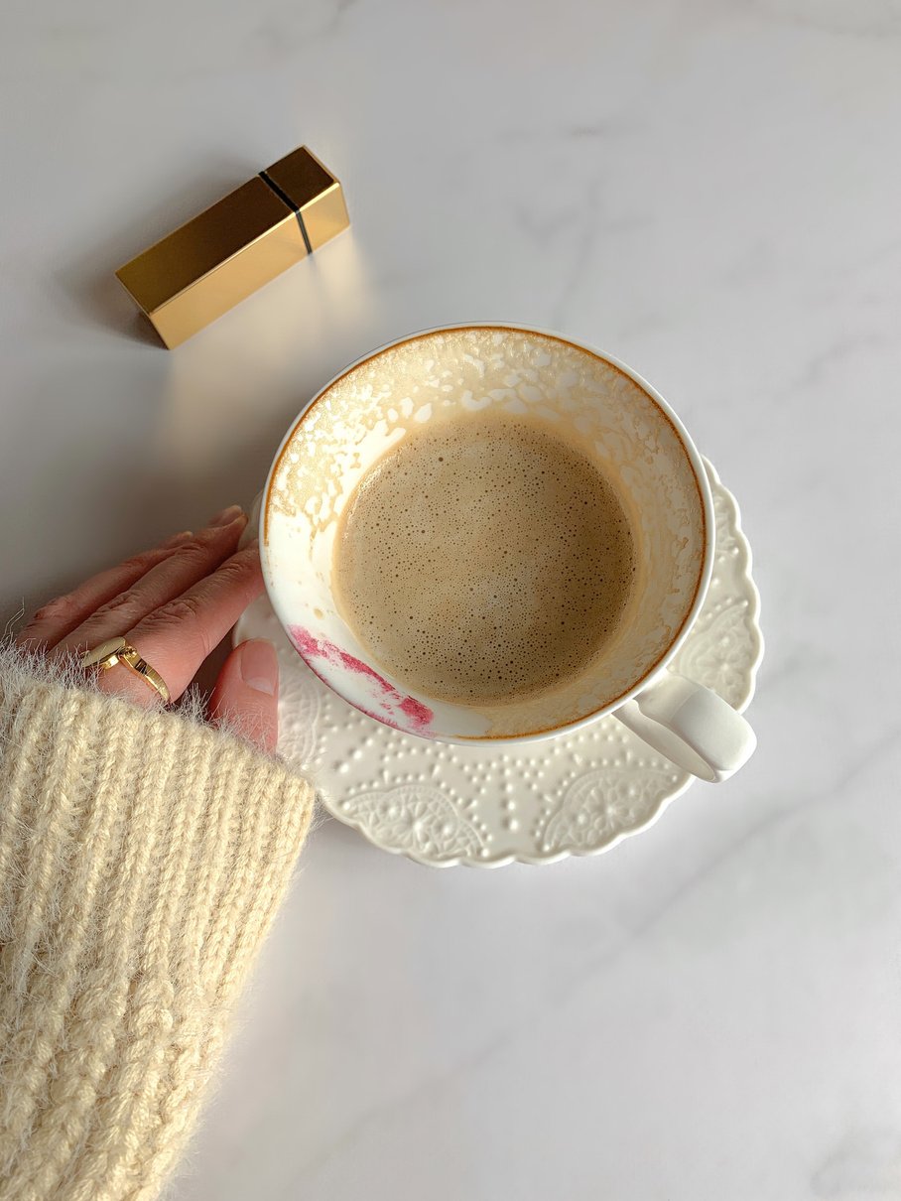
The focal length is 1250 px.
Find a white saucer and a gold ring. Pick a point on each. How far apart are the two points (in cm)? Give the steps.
White saucer: at (509, 781), depth ≈ 31.1 cm
Gold ring: at (129, 659), depth ≈ 31.2 cm
Difference in the image plane ≈ 9.9 cm
Depth difference = 31.2 - 31.1 = 0.1 cm
Straight-line distance = sqrt(difference in the image plane^2 + depth difference^2) = sqrt(9.9^2 + 0.1^2) = 9.9 cm
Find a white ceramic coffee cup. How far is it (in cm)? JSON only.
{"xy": [616, 453], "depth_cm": 32.9}
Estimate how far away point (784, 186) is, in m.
0.39
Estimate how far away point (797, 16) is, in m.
0.40
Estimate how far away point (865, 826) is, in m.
0.33
